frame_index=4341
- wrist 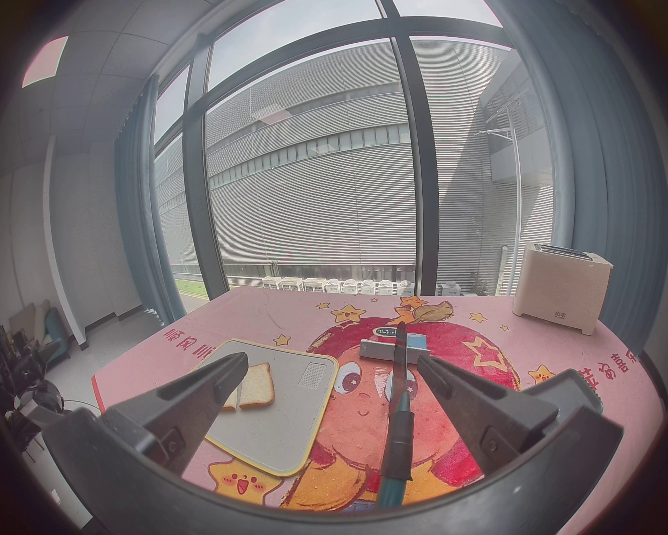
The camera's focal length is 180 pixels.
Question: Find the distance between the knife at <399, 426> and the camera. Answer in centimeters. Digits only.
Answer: 12.4

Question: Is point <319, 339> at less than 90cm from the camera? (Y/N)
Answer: Y

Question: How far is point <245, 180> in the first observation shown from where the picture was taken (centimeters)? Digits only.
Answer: 101.6

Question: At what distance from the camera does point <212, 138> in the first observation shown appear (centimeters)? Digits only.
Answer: 100.3

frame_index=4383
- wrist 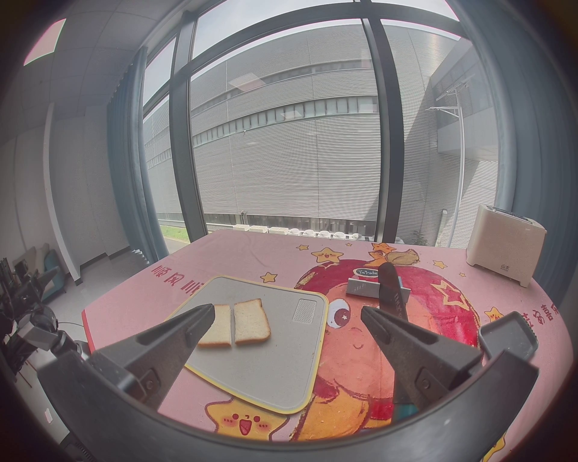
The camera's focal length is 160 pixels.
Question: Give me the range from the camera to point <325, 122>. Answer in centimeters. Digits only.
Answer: 72.3

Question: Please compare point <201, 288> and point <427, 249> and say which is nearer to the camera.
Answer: point <201, 288>

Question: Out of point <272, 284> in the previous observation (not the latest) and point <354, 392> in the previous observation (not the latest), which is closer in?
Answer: point <354, 392> in the previous observation (not the latest)

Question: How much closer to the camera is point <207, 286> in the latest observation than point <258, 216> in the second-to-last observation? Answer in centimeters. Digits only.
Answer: 76.5

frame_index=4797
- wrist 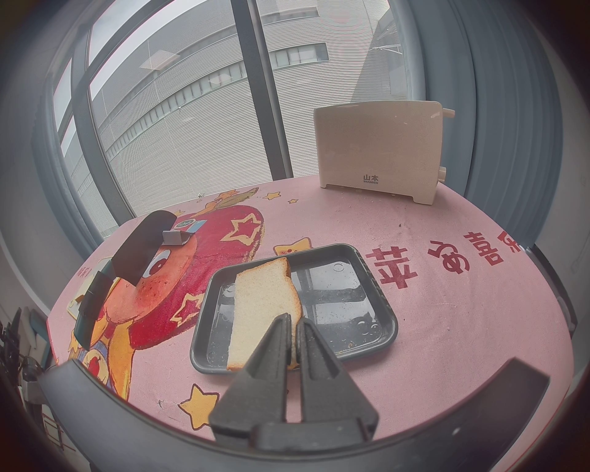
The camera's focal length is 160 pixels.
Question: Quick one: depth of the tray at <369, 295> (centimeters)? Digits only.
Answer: 12.1

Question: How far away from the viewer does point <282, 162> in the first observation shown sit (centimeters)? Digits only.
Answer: 90.6

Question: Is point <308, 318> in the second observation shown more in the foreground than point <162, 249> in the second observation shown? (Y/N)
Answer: Y

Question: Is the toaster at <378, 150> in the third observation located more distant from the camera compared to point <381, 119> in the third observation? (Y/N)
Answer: Y

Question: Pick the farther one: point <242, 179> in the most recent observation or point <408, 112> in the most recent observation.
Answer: point <242, 179> in the most recent observation

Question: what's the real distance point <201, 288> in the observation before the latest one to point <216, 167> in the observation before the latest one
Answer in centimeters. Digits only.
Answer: 106.1

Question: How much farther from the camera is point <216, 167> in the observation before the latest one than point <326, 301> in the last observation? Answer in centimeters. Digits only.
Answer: 95.4

